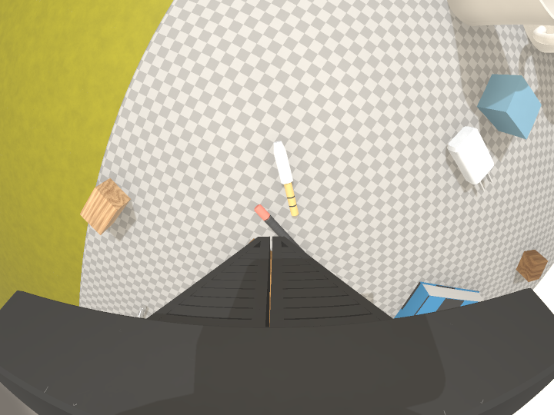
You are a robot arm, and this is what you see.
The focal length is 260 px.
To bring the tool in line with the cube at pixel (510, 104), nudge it right.
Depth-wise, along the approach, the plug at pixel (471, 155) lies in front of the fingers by ten centimetres.
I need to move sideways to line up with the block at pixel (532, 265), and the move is thirty-four centimetres right.
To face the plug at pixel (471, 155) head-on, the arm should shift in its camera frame up.
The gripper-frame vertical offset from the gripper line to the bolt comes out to seventeen centimetres down.
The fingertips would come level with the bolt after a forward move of eleven centimetres.
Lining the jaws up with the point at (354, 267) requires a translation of eight centimetres right and ten centimetres down.
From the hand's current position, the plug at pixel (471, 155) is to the right.
